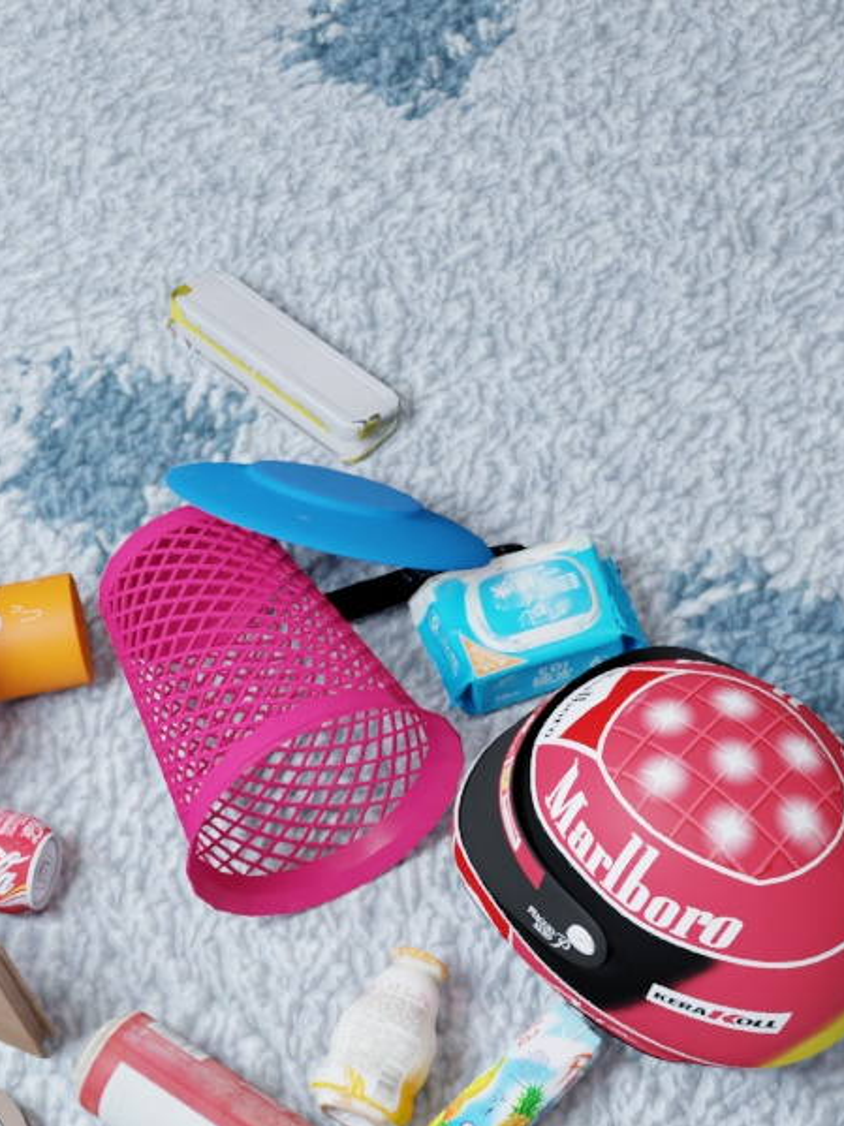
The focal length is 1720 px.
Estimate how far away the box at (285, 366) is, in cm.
131.4
